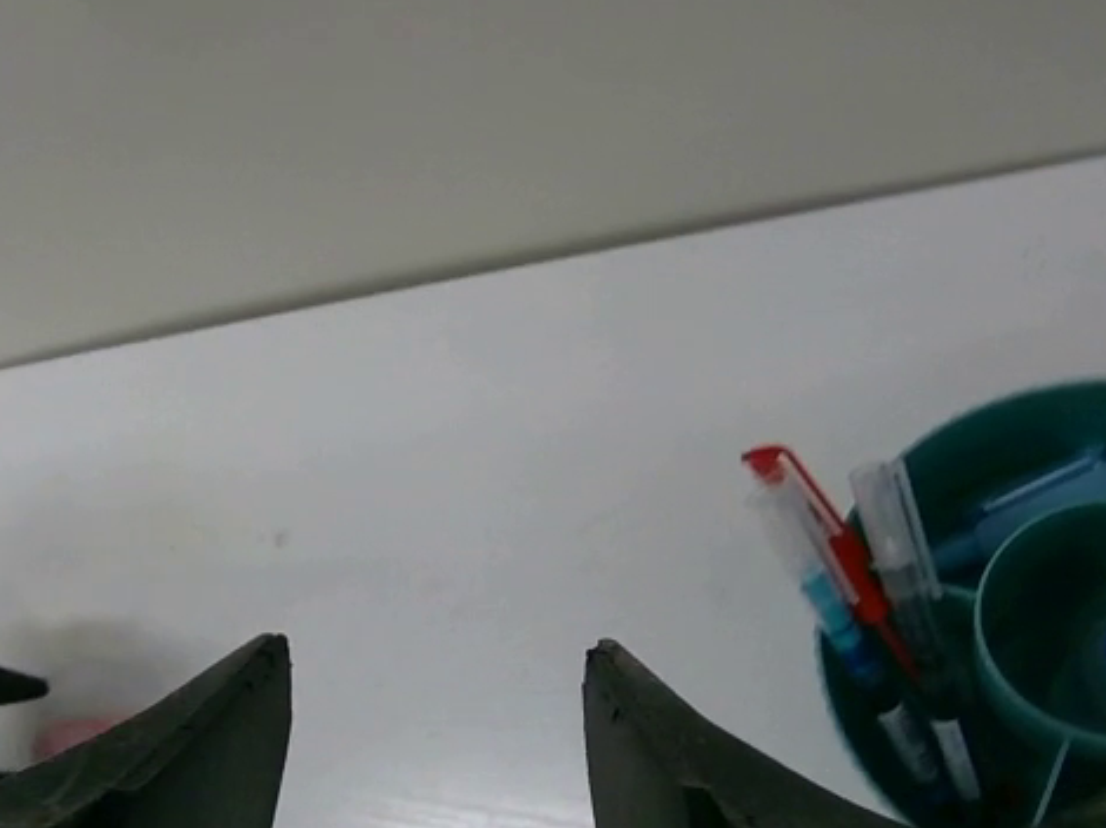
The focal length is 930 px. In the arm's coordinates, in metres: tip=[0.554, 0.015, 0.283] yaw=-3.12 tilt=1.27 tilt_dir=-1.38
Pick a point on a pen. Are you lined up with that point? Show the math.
Pen: pixel (881, 485)
Where the gripper would land if lowered straight down: (768, 792)
Gap right in the picture ≈ 0.064 m
Gap up in the picture ≈ 0.070 m
Picture right, in the arm's axes = (cos(yaw), sin(yaw)) = (cos(-3.12), sin(-3.12)) = (-1.000, -0.022)
Picture up, in the arm's axes = (-sin(yaw), cos(yaw)) = (0.022, -1.000)
Move = gap right × picture right + gap up × picture up = 0.064 × (-1.000, -0.022) + 0.070 × (0.022, -1.000) = (-0.062, -0.071) m
Goal = tip + move = (0.554, 0.015) + (-0.062, -0.071) = (0.492, -0.056) m
Length of the move = √((-0.062)² + (-0.071)²) = 0.094 m
Lined up (within 0.02 m)? 0.094 ≥ 0.02, so no
